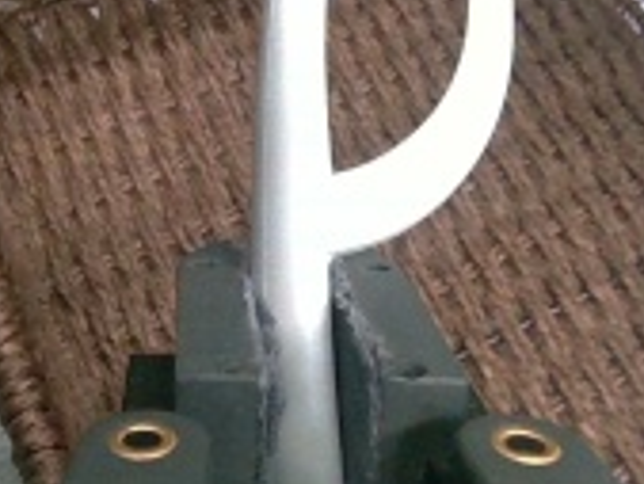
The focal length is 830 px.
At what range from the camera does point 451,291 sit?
282 millimetres

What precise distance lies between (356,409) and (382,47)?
253 mm

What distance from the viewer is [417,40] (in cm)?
32.1

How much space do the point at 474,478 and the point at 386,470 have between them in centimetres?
1.2

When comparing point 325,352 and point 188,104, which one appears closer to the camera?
point 325,352

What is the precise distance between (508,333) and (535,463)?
21.0 cm

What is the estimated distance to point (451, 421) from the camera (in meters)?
0.079

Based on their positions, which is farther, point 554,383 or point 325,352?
point 554,383

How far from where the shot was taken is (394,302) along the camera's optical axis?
9.4cm

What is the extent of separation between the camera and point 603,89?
1.061ft

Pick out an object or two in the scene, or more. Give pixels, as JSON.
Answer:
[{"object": "white hanger", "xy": [299, 146]}]

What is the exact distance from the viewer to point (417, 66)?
12.44 inches

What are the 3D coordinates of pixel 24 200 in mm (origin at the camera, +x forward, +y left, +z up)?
(272, 102, 14)

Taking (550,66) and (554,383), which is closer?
(554,383)

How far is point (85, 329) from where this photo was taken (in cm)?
25.6

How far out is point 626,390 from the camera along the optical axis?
271 millimetres

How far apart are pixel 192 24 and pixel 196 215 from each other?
0.083m

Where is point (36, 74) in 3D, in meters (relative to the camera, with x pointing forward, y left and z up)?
(0.296, 0.106, 0.062)
